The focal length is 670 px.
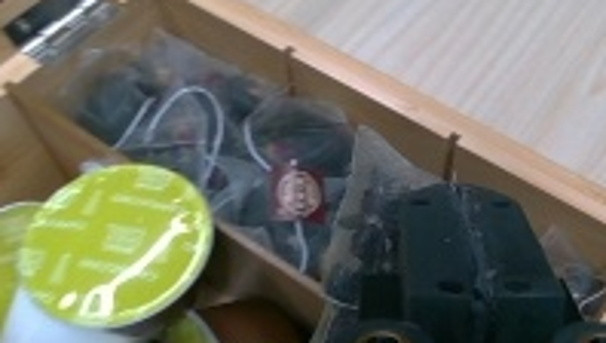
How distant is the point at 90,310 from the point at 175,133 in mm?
81

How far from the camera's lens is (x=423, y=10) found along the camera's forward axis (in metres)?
0.365

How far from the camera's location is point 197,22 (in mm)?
277

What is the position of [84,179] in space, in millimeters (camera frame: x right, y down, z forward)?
(-65, 3, 212)

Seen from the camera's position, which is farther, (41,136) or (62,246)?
(41,136)

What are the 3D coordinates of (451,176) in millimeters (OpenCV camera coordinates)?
(53, 2, 231)

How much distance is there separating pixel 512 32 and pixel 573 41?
0.108ft

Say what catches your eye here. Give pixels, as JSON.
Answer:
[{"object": "clear tea bag packet", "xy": [365, 169]}]

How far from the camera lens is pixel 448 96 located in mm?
329

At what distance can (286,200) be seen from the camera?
0.229m

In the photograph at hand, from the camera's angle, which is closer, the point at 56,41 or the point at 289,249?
the point at 289,249

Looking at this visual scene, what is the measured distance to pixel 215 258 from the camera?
0.228 meters

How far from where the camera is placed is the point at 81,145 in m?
0.240

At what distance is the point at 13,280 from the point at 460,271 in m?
0.198

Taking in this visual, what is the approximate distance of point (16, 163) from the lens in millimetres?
268

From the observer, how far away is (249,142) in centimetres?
24.5

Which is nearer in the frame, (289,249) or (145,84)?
(289,249)

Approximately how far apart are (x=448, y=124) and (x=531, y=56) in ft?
0.470
